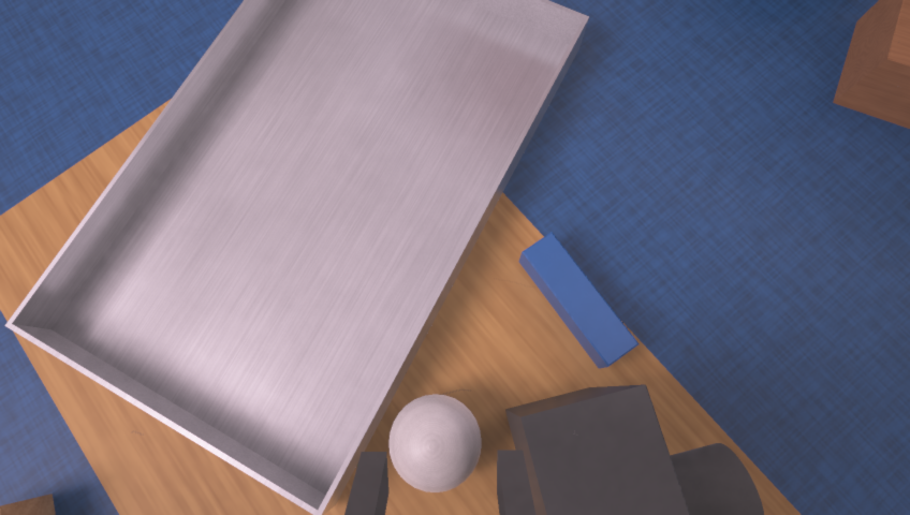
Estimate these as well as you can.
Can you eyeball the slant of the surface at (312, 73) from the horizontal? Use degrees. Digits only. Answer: 0
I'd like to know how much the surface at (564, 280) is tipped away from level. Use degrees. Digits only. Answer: 0
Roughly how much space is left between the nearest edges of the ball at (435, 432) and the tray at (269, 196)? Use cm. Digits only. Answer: 0.9
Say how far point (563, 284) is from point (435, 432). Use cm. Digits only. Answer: 9.5
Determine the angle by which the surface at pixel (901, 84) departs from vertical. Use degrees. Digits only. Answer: 0
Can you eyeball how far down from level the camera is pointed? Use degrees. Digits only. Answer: 75
